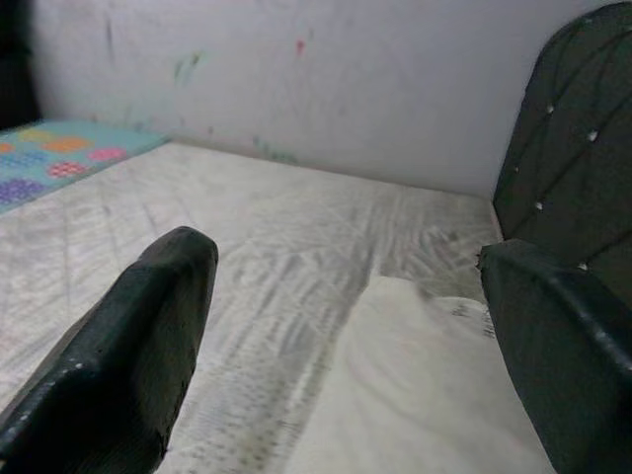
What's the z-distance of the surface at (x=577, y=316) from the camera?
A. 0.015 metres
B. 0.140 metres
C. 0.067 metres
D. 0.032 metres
C. 0.067 metres

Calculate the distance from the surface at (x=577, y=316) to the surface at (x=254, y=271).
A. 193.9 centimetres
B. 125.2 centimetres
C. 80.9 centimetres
C. 80.9 centimetres

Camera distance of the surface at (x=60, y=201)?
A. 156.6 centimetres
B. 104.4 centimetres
B. 104.4 centimetres

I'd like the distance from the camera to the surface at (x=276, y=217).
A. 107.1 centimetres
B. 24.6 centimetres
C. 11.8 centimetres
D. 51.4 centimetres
A. 107.1 centimetres

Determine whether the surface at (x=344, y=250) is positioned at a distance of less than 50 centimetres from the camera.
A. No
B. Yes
A. No

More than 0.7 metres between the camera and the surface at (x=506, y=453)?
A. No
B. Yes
A. No

